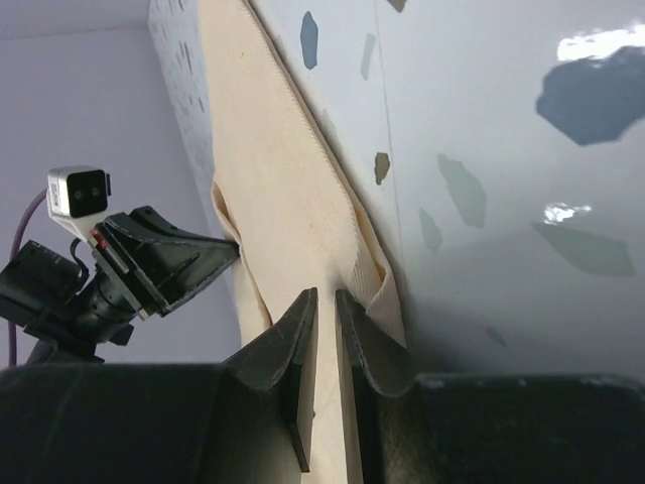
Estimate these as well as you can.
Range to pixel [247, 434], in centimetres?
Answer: 5.1 cm from the camera.
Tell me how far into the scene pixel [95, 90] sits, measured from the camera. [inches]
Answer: Roughly 22.2 in from the viewpoint.
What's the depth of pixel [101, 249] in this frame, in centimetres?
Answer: Depth: 34.6 cm.
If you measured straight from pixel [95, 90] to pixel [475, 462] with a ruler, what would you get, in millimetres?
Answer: Best guess: 684 mm.
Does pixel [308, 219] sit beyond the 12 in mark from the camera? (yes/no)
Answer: no
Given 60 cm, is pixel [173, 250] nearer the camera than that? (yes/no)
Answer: yes
